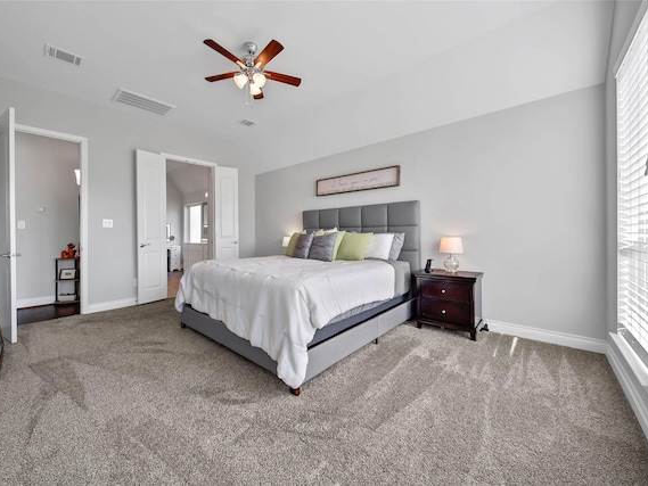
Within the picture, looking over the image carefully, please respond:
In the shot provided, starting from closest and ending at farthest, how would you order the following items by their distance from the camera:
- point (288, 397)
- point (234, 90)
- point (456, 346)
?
point (288, 397), point (456, 346), point (234, 90)

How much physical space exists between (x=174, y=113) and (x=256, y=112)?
1250 millimetres

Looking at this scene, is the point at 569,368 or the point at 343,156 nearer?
the point at 569,368

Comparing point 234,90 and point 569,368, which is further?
point 234,90

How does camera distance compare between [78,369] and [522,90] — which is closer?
[78,369]

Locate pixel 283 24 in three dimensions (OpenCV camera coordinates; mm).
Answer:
(-366, -1908, 2428)

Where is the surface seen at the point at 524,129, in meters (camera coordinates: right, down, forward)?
(2.03, -1.16, 2.94)

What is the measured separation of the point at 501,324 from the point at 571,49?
2592 millimetres

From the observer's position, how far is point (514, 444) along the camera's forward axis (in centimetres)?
145

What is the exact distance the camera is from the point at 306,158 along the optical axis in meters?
4.85

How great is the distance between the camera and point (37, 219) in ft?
14.0

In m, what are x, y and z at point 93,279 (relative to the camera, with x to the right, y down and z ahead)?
(-3.21, 0.51, 3.76)

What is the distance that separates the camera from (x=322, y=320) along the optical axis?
1969mm

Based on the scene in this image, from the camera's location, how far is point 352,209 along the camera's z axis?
13.7 feet

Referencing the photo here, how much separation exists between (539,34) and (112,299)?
571 centimetres

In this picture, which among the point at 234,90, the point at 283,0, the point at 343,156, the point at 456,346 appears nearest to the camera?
the point at 283,0

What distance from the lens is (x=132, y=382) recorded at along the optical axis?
1.95 meters

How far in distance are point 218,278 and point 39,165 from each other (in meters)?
4.29

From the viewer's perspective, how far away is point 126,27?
244 centimetres

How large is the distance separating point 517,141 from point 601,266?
1.40m

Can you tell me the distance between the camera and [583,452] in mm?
1418

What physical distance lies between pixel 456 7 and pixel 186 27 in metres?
2.28

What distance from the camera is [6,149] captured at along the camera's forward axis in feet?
8.54
